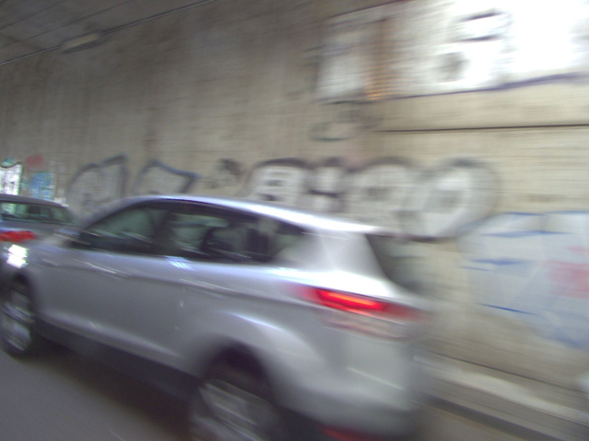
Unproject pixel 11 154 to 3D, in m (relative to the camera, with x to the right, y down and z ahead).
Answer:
(-7.72, -1.74, 10.34)

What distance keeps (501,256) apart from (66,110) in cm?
960

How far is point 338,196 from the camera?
4688mm

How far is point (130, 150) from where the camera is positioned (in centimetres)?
735

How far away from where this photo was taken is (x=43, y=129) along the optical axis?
9.44 metres

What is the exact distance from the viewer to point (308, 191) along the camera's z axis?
4972 mm

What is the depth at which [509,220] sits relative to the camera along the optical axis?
3.68m

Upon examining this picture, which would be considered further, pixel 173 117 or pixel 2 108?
pixel 2 108

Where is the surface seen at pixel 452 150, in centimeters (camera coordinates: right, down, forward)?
(176, -75, 401)

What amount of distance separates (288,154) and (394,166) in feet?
5.25

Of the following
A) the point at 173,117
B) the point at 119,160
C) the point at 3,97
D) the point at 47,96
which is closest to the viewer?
the point at 173,117

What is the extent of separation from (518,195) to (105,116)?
25.7 ft

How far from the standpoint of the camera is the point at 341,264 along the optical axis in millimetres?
2045

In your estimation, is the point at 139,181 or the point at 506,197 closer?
the point at 506,197

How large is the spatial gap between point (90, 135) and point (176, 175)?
3106 mm

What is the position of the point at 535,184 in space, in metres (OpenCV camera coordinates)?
(2.42, -0.35, 3.55)

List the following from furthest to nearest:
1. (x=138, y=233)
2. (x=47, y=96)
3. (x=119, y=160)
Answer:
(x=47, y=96) → (x=119, y=160) → (x=138, y=233)

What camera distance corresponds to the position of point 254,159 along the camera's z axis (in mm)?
5568

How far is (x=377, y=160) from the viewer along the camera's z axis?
4465 mm

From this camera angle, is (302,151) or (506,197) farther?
(302,151)

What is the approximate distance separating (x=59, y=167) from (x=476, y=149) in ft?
29.7

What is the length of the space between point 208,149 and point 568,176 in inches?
194

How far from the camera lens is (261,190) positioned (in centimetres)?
544
